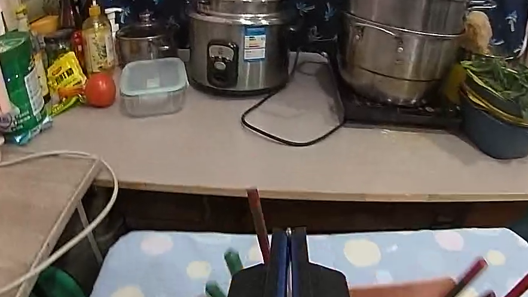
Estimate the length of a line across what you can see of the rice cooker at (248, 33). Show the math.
Physical size ≈ 23.3 cm
Endpoints: (189, 33), (291, 33)
Size in the image = 291 - 189 = 102 px
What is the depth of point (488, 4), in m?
0.899
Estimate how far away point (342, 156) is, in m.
0.672
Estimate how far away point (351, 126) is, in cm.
77.4
